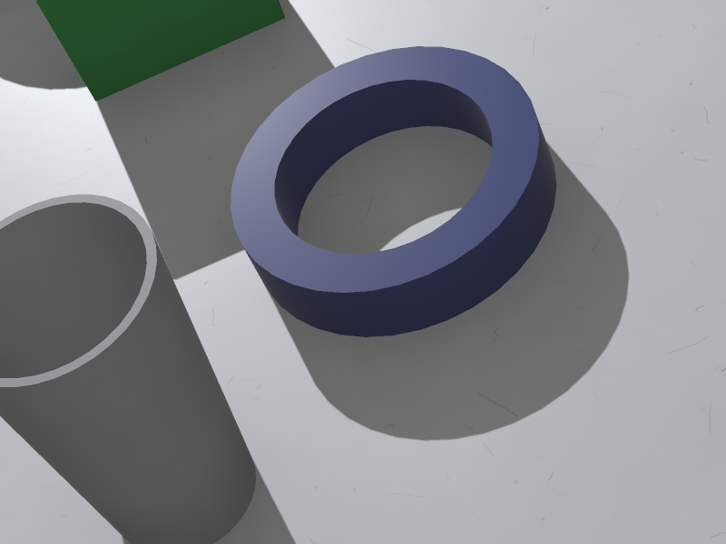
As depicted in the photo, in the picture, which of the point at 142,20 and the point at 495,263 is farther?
the point at 142,20

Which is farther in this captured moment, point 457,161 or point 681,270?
point 457,161

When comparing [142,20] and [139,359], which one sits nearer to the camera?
[139,359]

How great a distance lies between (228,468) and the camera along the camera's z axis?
24.40 inches

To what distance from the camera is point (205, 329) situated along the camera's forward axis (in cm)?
69.0

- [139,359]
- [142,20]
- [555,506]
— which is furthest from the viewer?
[142,20]

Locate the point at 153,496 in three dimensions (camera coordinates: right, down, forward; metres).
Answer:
(-0.062, 0.066, 0.603)

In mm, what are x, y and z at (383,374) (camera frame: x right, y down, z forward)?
(7, 33, 654)

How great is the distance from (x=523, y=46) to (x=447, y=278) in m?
0.119

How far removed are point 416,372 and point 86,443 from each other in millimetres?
122

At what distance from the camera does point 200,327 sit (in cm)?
69.1

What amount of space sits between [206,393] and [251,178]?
4.59 inches

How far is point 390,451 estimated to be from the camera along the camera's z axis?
0.634 m

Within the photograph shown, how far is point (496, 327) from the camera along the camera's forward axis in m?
0.651

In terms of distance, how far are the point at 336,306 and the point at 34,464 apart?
0.377 feet

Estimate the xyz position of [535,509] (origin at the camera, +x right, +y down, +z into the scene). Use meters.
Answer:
(0.051, 0.070, 0.604)

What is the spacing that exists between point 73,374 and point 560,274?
0.180m

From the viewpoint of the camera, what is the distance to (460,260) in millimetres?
643

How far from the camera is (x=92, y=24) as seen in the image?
2.474ft

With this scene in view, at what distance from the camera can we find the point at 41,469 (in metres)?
0.674

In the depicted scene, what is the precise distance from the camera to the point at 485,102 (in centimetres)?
68.1

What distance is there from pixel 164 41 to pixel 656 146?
200 mm

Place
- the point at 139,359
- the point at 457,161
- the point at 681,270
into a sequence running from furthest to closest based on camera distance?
the point at 457,161 → the point at 681,270 → the point at 139,359
